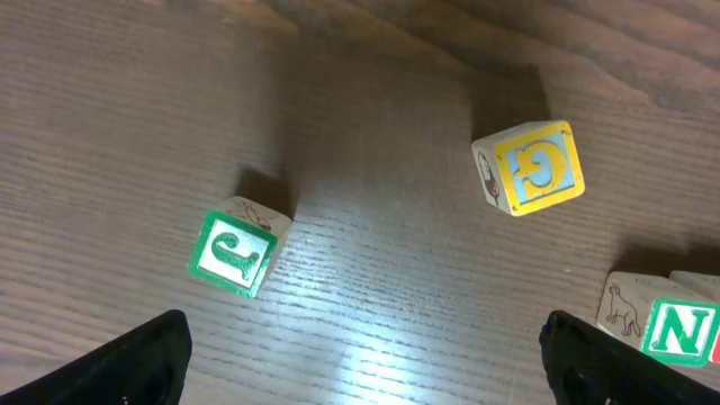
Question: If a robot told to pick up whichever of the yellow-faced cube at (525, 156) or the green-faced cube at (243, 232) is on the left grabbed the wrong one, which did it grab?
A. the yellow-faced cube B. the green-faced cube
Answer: A.

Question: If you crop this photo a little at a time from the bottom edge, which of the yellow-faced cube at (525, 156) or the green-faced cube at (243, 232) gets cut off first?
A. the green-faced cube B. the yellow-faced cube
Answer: A.

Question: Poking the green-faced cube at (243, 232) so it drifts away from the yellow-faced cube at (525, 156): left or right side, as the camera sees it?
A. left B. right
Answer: B.

